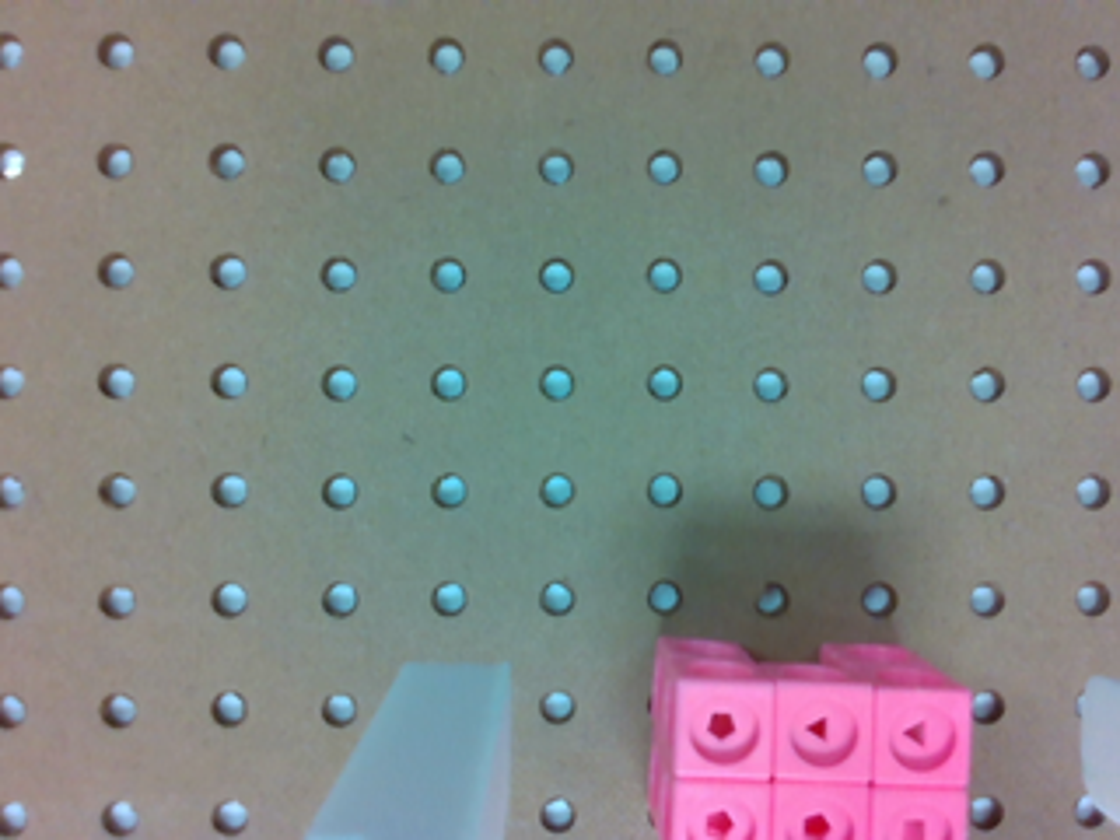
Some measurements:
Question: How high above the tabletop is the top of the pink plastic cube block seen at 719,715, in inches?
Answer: 1.6

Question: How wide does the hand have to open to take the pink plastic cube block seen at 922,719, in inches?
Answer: 0.7

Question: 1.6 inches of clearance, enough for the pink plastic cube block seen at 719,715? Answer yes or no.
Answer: Yes

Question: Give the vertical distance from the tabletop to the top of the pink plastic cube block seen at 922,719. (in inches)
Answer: 1.6

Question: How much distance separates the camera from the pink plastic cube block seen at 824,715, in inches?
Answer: 8.5

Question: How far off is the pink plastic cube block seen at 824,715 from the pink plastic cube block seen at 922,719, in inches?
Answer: 0.8

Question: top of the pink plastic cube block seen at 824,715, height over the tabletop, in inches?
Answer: 1.6

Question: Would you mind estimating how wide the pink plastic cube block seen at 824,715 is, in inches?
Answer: 0.7

